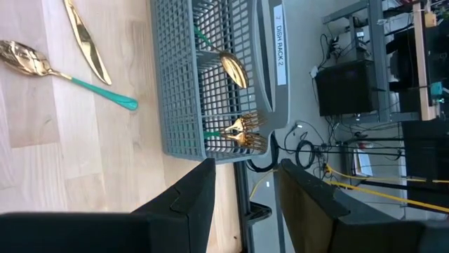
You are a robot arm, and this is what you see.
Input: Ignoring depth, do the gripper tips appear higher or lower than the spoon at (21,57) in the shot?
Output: In the shot, the gripper tips appear lower than the spoon at (21,57).
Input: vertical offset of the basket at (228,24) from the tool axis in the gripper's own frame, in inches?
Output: It's 3.3 inches up.
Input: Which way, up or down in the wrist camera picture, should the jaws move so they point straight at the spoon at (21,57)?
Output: That's a move up.
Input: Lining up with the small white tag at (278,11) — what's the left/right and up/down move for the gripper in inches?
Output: Correction is 2.2 inches right and 3.7 inches up.
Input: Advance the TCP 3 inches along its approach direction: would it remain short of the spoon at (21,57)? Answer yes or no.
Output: Yes.
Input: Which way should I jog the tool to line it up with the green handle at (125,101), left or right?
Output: Left, judging by the image.
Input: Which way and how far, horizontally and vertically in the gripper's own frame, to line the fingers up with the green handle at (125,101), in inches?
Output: Shift 6.7 inches left and 1.2 inches down.
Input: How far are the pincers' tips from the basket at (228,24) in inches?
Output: Something like 12.1 inches.
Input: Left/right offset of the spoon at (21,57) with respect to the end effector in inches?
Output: Roughly 10.0 inches left for the spoon at (21,57).
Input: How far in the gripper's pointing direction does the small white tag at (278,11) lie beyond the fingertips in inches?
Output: Approximately 8.9 inches.
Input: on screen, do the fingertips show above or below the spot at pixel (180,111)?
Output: The fingertips appear below the spot at pixel (180,111) in the frame.
